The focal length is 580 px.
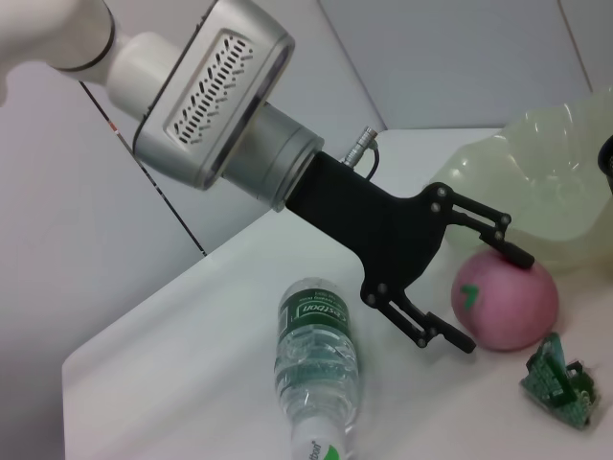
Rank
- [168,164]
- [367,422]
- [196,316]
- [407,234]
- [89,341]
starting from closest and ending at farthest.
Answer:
[168,164] → [407,234] → [367,422] → [196,316] → [89,341]

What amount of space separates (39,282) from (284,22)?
0.511m

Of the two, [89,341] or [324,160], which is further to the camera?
[89,341]

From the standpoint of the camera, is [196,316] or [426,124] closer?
[196,316]

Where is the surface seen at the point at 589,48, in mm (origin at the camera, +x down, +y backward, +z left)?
(-168, -537, -254)

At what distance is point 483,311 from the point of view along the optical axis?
365 mm

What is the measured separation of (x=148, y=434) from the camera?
52.4cm

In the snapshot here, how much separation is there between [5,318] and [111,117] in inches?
12.21

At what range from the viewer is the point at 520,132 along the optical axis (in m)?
0.544

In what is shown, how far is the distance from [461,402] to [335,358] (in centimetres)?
8.5

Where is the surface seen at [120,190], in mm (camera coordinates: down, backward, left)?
(-59, -840, 277)

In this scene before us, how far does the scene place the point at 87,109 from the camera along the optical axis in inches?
31.69

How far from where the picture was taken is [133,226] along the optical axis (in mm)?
857

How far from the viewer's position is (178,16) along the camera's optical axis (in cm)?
81.7

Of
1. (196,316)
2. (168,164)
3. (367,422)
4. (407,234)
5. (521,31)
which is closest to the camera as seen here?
(168,164)

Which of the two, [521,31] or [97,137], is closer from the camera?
[521,31]

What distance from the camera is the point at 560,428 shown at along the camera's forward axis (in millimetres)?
312

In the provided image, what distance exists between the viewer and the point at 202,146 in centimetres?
30.3

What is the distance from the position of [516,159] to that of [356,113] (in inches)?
17.09

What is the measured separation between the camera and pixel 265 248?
0.768 metres

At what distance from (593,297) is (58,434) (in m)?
0.767

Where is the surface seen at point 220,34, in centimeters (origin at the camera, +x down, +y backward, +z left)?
(-9.9, -29.2, 4.6)

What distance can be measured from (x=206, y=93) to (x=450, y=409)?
0.782 ft
